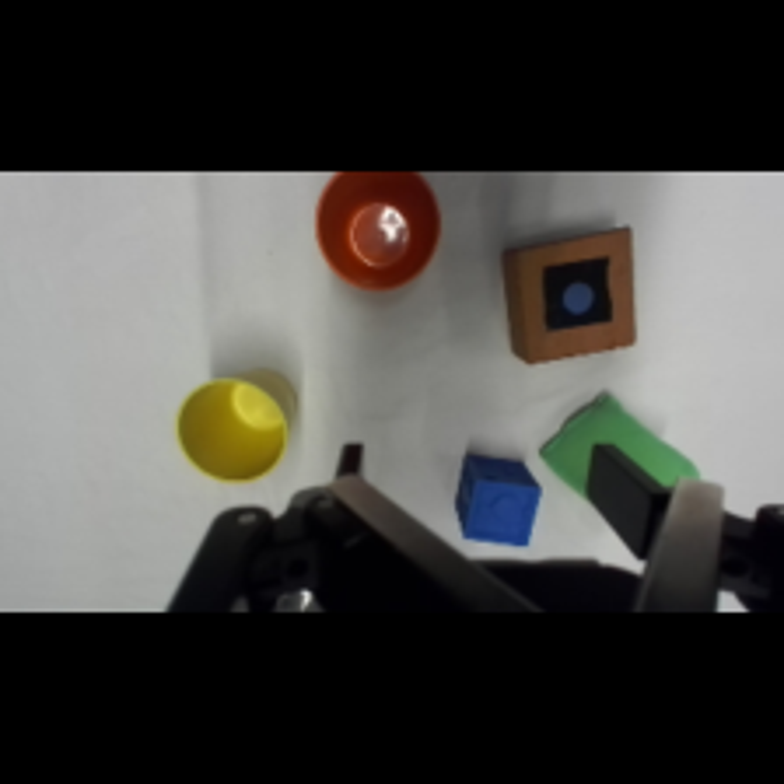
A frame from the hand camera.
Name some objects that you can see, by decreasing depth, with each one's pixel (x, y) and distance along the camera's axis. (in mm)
- yellow cup: [229, 428], 364 mm
- blue cube: [498, 498], 352 mm
- orange cup: [376, 229], 343 mm
- brown wooden block: [540, 330], 330 mm

